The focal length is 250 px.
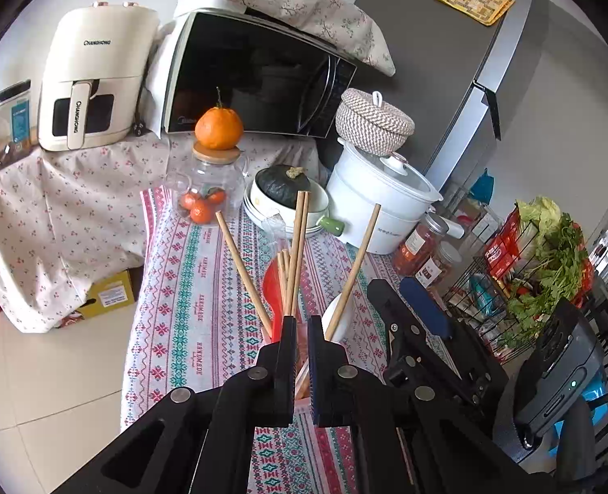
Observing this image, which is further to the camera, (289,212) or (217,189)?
(217,189)

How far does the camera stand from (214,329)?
0.951 ft

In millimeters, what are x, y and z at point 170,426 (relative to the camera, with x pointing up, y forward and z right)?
(-47, 46, -36)

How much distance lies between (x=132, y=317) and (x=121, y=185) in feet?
1.119

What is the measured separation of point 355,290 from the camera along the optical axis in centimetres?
44.2

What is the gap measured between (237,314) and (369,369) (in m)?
0.207

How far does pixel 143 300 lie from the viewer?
0.915 ft

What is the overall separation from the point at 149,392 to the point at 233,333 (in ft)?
0.443

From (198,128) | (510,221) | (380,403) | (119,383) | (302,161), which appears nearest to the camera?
(380,403)

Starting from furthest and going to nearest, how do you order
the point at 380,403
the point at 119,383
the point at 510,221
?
the point at 510,221 → the point at 119,383 → the point at 380,403

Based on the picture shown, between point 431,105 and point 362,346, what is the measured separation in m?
0.697

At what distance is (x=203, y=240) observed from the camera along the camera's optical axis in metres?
0.393

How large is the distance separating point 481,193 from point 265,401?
117.22 inches

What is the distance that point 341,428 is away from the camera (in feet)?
0.802

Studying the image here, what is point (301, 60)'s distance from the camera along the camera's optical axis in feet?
1.476

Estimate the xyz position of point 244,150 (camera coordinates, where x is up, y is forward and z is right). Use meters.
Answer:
(0.247, 0.592, -0.150)

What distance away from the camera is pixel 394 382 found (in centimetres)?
13.0

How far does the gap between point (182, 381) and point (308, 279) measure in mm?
261

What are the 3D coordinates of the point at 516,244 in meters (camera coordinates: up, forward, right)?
(0.014, 0.456, 0.533)

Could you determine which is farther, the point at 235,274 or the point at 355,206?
the point at 355,206

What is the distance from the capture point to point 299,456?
20.5 centimetres

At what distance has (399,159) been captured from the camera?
47.6 centimetres

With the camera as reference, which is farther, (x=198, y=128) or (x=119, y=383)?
(x=119, y=383)
